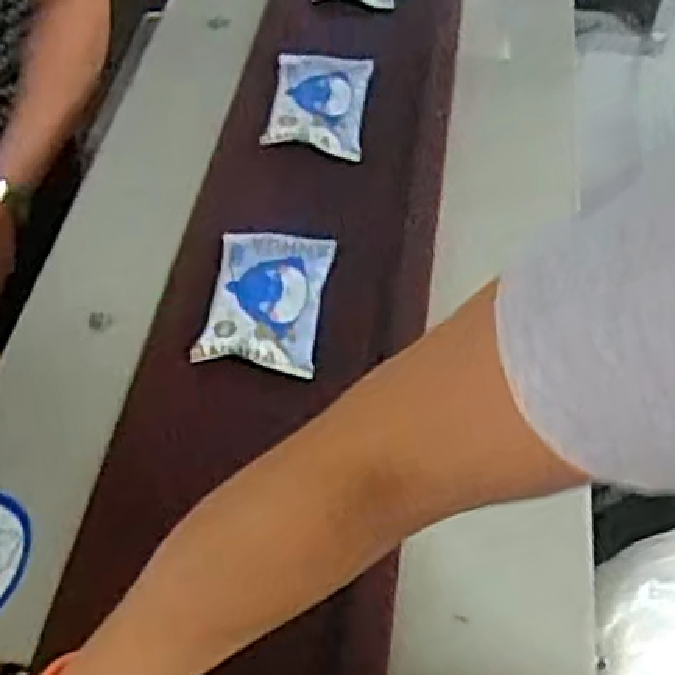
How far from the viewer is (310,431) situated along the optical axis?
0.424 metres

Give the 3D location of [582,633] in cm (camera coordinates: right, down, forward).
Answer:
(14.5, 17.7, 63.1)

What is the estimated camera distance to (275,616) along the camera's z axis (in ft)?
1.481

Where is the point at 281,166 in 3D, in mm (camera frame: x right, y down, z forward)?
(-49, -146, 912)

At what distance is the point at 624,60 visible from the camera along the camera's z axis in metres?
1.302

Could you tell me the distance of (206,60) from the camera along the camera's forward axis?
105.2 centimetres

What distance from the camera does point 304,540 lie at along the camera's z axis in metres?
0.413

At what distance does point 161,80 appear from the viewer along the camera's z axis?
99.6 cm

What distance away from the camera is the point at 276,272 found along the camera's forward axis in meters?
0.806

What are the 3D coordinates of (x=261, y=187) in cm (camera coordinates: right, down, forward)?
(-6.4, -12.3, 88.0)

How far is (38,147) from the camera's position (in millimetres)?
1039

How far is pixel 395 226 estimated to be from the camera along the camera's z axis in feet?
2.894

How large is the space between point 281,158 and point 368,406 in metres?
0.553
